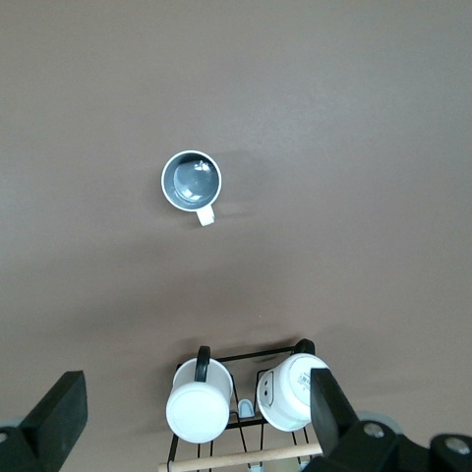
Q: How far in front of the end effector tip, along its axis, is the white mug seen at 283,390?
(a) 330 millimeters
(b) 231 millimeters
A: a
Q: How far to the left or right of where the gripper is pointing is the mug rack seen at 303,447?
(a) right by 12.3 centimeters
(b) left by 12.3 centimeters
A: a
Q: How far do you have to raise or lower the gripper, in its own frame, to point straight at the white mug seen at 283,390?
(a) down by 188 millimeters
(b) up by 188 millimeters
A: a
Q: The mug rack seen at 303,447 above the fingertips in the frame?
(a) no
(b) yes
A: a
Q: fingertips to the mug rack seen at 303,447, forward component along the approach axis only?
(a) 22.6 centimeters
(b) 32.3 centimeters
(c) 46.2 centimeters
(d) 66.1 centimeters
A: b
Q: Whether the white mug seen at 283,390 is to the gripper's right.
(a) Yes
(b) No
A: a
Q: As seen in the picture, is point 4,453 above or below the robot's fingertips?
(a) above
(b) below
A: b
